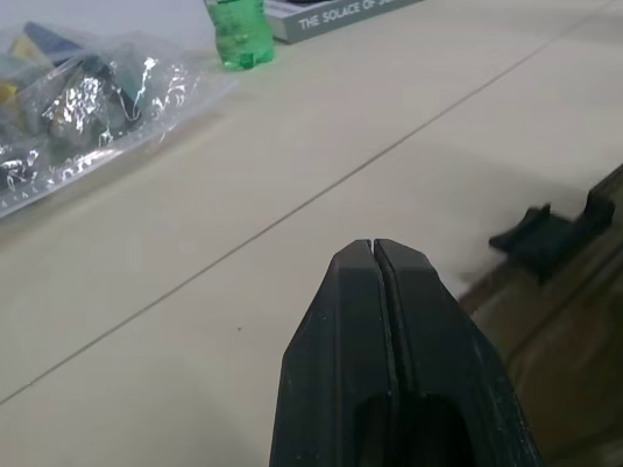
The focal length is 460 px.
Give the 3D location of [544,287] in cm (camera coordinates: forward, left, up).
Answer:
(17.5, -9.1, -2.1)

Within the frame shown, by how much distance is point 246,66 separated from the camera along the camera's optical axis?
495mm

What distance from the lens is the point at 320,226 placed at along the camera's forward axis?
0.813 feet

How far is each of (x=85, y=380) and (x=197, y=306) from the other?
0.177 ft

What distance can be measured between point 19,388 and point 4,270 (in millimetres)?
108

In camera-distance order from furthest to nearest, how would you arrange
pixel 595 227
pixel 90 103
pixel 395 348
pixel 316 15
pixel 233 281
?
pixel 316 15
pixel 90 103
pixel 233 281
pixel 595 227
pixel 395 348

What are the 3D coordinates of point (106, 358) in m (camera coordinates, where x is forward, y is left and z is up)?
(0.203, 0.089, -0.054)

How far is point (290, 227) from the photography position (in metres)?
0.252

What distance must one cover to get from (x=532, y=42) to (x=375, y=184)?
0.278 metres

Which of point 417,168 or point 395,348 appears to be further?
point 417,168

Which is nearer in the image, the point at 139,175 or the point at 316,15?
the point at 139,175

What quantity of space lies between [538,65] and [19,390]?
419mm

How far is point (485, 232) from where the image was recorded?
0.705ft

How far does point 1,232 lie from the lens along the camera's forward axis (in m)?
0.314

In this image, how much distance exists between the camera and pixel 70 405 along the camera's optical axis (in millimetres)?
187

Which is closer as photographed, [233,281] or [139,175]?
[233,281]

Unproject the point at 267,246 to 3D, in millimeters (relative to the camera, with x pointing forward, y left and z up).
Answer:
(243, 23, -7)

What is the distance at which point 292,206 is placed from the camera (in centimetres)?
26.8

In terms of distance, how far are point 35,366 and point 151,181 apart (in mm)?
158

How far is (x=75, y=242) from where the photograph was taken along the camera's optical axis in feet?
0.944

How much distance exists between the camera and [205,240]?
25.9 centimetres

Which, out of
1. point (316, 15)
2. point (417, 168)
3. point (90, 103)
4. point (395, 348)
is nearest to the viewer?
point (395, 348)

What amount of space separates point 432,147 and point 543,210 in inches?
4.18
